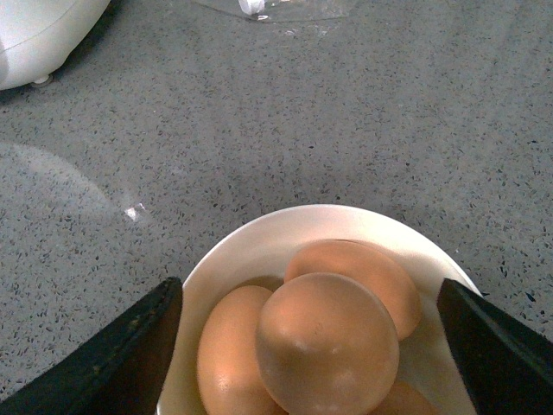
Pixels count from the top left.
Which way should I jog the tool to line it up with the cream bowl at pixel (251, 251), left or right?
left
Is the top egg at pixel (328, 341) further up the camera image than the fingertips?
no
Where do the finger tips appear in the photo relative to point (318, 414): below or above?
above
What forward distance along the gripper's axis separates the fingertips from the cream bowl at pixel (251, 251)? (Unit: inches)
1.5
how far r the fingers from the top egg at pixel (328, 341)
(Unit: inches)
0.8
